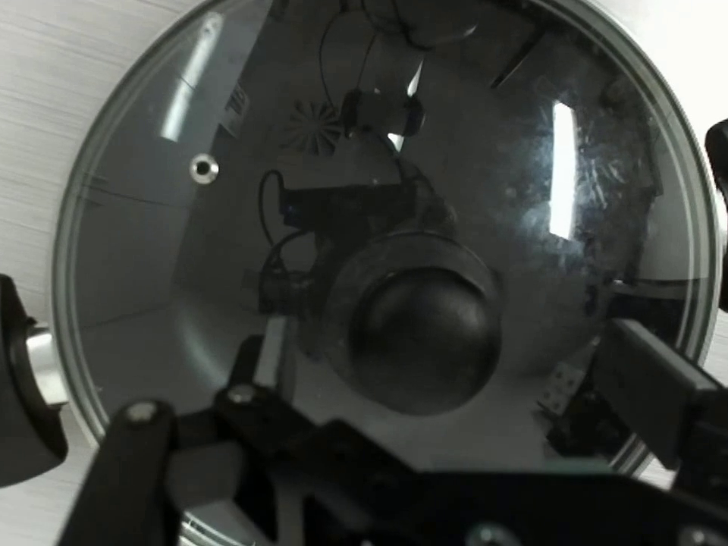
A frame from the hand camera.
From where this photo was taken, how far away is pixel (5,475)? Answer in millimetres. 214
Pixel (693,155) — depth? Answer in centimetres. 21.5
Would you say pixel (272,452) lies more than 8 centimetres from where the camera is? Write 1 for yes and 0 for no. 1
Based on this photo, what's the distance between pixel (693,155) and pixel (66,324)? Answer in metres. 0.245
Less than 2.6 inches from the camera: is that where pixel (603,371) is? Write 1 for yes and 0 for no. 0
